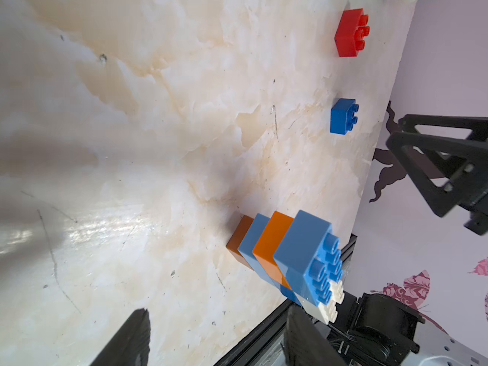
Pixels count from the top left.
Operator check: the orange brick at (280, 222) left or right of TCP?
right
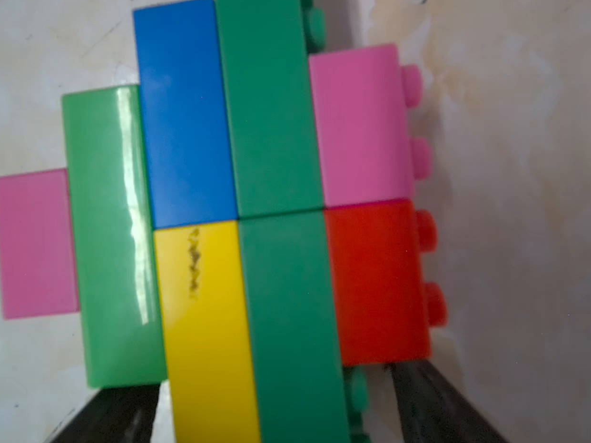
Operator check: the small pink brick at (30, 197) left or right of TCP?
left
